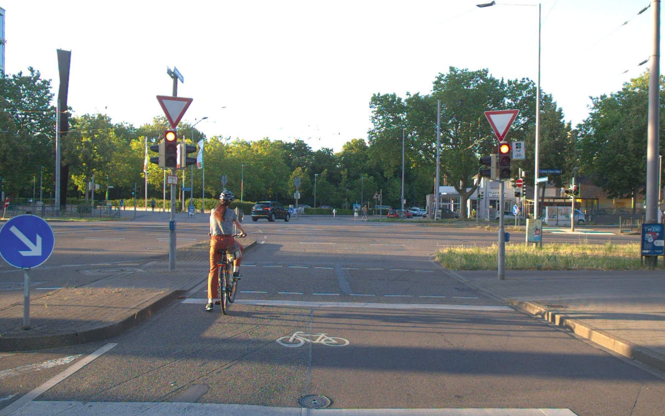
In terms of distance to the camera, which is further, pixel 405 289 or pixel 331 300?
pixel 405 289

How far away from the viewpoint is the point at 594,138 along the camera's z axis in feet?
223

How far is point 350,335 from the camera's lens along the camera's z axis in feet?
24.7

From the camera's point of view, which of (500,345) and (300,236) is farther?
(300,236)

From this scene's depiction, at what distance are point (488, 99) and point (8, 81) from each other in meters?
56.8

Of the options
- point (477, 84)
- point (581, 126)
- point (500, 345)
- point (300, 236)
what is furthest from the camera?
point (581, 126)

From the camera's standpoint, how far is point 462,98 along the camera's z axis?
62607 mm

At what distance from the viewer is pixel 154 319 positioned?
8378 mm

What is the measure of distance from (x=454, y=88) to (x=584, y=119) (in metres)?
18.6

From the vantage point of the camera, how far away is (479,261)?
56.1 ft

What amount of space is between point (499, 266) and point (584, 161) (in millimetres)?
60126

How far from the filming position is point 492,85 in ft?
222

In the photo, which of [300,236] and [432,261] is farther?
[300,236]

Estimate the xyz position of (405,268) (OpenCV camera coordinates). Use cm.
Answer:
(201, 159, 1633)

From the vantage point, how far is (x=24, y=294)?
34.9 feet

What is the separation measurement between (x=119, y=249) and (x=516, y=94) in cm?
5561

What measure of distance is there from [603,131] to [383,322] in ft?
212

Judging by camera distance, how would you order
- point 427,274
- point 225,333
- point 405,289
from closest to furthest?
1. point 225,333
2. point 405,289
3. point 427,274

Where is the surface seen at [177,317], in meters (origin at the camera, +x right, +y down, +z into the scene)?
(-2.22, 1.50, 8.57)

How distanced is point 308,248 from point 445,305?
41.8 ft

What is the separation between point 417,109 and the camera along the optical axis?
66276 millimetres

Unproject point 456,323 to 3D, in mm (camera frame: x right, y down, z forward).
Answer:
(1772, 1580, 8459)

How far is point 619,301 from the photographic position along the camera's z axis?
9.94 metres
